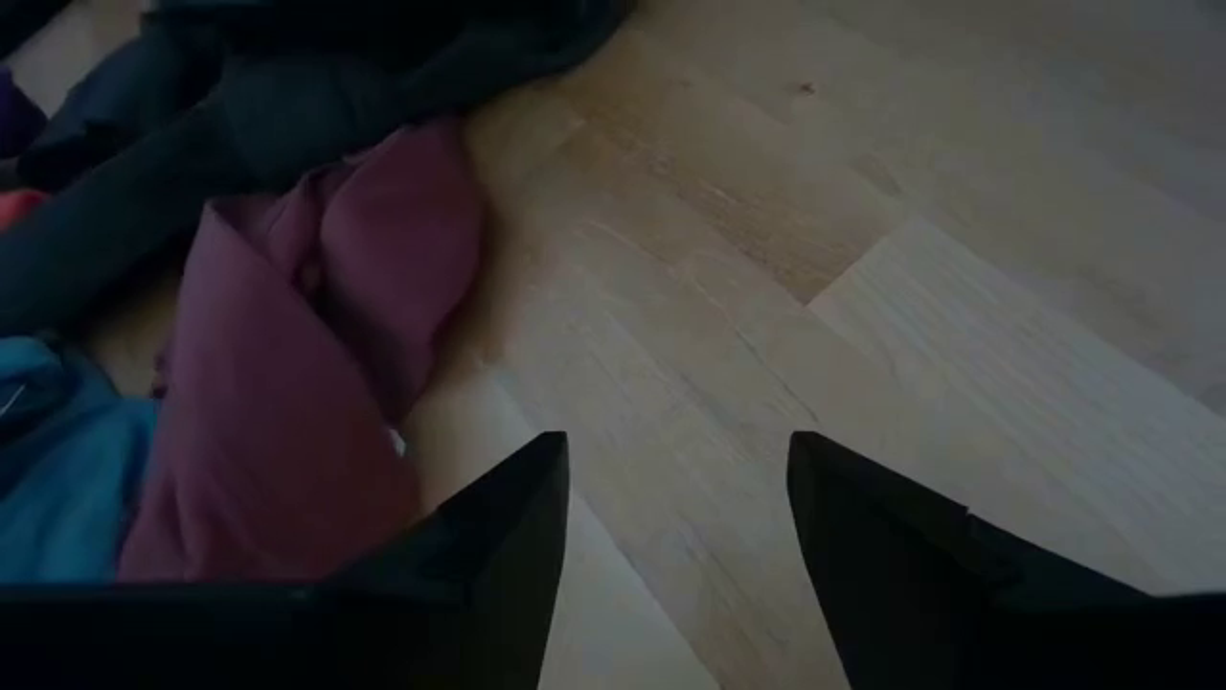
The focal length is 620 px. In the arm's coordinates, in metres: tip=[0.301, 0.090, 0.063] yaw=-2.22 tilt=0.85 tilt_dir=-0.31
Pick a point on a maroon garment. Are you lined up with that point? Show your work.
Maroon garment: at (330, 267)
Going straight down, the gripper lands at: (745, 516)
Error right in the image ≈ -0.126 m
Error up in the image ≈ 0.081 m
Image right, in the arm's axes = (cos(yaw), sin(yaw)) = (cos(-2.22), sin(-2.22)) = (-0.605, -0.797)
Image up, in the arm's axes = (-sin(yaw), cos(yaw)) = (0.797, -0.605)
Move = error right × image right + error up × image up = -0.126 × (-0.605, -0.797) + 0.081 × (0.797, -0.605) = (0.141, 0.051) m
Target = tip + move = (0.301, 0.090) + (0.141, 0.051) = (0.442, 0.141) m
Length of the move = √(0.141² + 0.051²) = 0.150 m
Lined up (within 0.02 m)? 0.150 ≥ 0.02, so no
